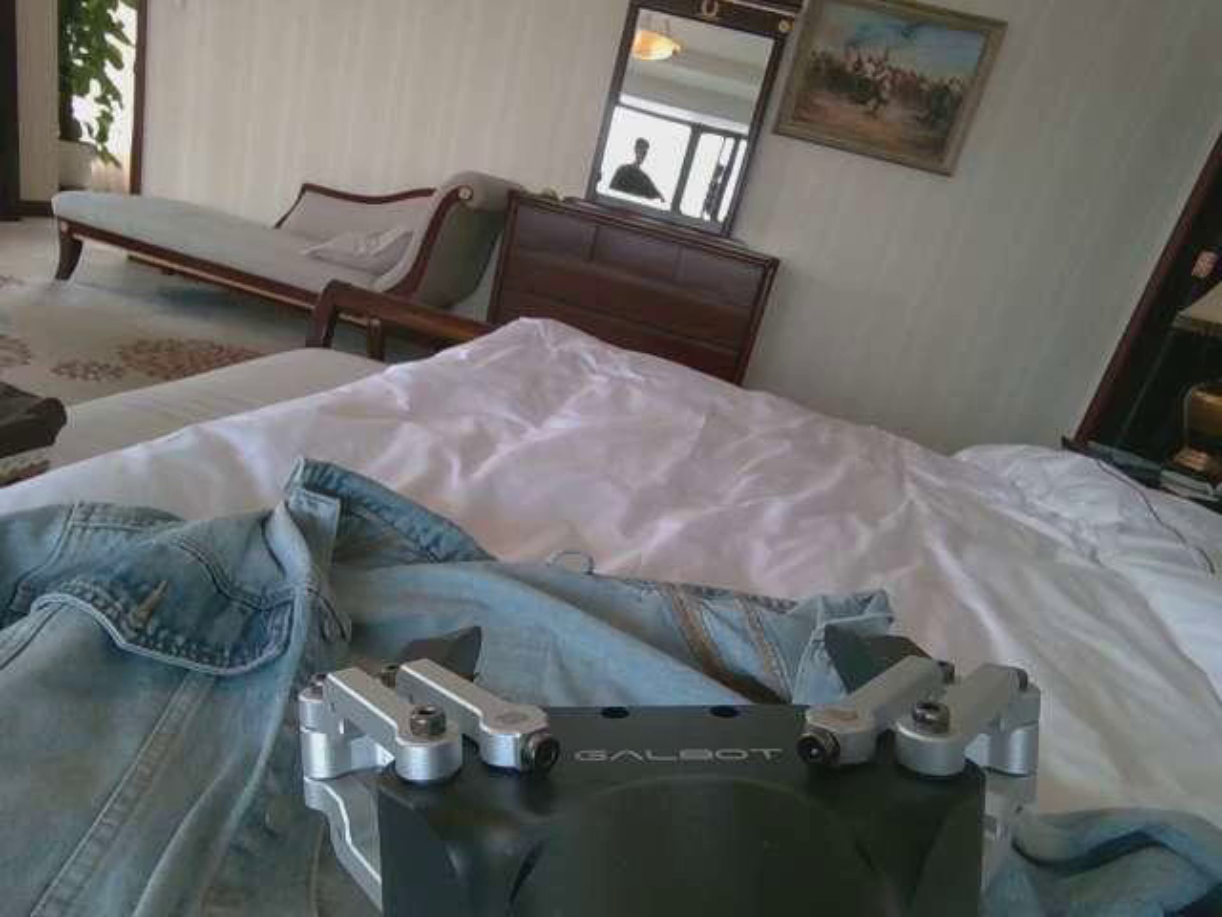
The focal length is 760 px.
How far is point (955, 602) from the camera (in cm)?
83.4
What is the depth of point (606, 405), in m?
1.223
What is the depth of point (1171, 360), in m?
3.147
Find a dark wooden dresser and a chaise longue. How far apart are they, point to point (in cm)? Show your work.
Dark wooden dresser: pixel (676, 295), depth ≈ 312.5 cm
Chaise longue: pixel (443, 230), depth ≈ 298.2 cm
Difference in the image plane ≈ 96.3 cm
Depth difference = 312.5 − 298.2 = 14.3 cm
Distance = √(difference in the image plane² + depth difference²) = √(96.3² + 14.3²) = 97.4 cm
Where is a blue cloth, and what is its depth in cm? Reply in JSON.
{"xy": [163, 639], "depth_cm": 39.6}
